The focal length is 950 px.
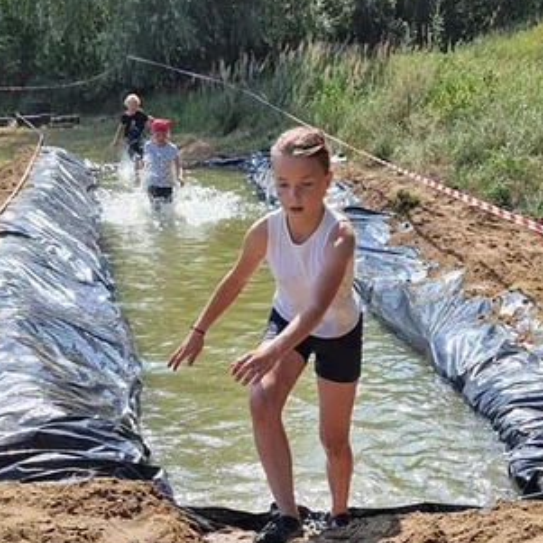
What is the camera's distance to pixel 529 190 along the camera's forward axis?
31.4 ft

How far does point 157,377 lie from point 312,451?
1.60m

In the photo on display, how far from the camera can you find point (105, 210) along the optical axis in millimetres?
12388

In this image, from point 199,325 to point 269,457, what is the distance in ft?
1.95

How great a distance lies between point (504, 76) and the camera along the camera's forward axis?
14438 mm

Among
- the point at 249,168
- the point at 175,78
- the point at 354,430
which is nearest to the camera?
the point at 354,430

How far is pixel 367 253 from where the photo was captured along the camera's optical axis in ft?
29.7

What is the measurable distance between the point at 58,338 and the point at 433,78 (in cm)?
959

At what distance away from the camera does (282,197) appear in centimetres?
353

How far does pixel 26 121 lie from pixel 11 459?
1840 centimetres

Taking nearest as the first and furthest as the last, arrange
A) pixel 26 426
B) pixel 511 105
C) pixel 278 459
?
pixel 278 459 < pixel 26 426 < pixel 511 105

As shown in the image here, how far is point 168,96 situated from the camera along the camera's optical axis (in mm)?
21538

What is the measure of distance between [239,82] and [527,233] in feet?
39.0

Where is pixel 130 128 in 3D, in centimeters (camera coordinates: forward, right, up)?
(1440, -208, 206)

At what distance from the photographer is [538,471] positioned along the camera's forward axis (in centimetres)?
461

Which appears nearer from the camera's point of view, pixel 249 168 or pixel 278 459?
pixel 278 459

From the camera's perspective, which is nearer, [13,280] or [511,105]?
[13,280]

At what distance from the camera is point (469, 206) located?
9776 mm

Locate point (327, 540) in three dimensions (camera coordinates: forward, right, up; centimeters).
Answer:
(367, 22, -106)

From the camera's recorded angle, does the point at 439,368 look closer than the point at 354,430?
No

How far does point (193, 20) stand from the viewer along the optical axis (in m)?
21.5

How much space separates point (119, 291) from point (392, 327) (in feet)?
8.44

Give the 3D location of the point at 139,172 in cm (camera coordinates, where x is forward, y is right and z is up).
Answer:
(1381, -188, 137)
